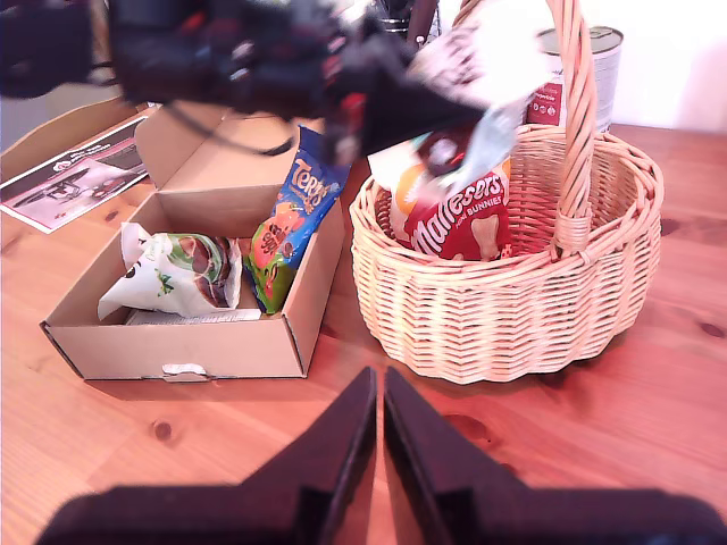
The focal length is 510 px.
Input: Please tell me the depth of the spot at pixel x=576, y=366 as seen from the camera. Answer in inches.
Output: The depth is 14.8 in.
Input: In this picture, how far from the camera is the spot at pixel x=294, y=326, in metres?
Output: 0.383 m, roughly.
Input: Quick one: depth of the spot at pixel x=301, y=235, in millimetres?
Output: 455 mm.
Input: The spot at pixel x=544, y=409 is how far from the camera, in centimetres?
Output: 34.6 cm or so.
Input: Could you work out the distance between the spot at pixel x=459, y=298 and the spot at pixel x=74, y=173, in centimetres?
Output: approx 71.0 cm
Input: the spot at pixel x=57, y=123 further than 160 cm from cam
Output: Nope
